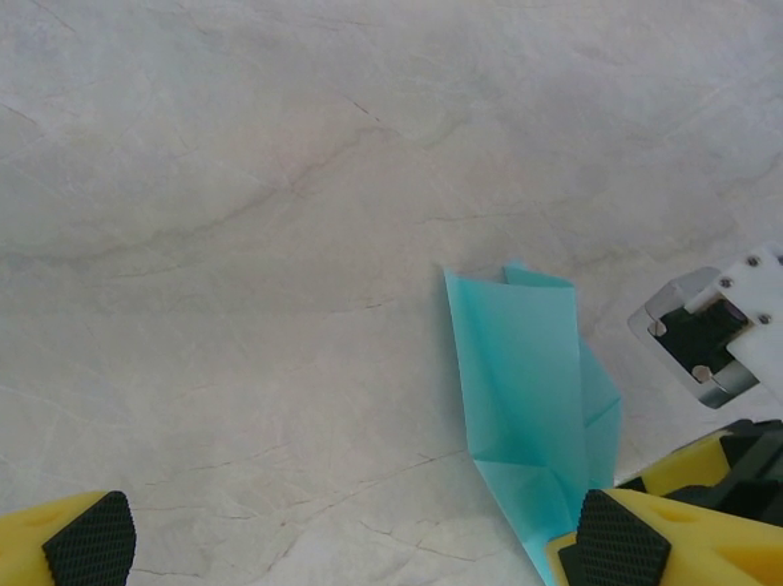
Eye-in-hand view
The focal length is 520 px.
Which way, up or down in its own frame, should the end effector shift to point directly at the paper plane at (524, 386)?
down
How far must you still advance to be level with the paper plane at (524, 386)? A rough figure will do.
16 cm
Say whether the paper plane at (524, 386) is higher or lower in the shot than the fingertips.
higher
